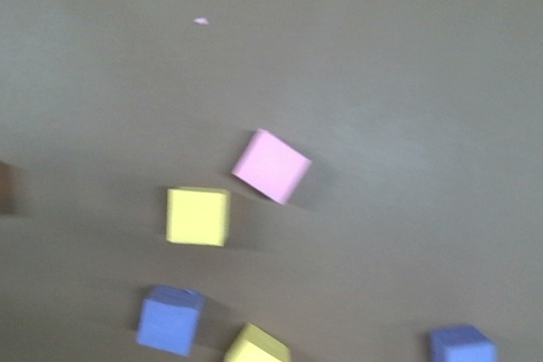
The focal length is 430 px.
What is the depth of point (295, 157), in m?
0.480
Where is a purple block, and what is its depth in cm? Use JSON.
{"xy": [272, 167], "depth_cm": 48.2}
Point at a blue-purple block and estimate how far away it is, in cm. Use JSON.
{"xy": [464, 356], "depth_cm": 52.0}
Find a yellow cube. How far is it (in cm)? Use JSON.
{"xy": [197, 212], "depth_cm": 48.5}
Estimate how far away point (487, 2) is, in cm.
50.8
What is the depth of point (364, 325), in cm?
57.5
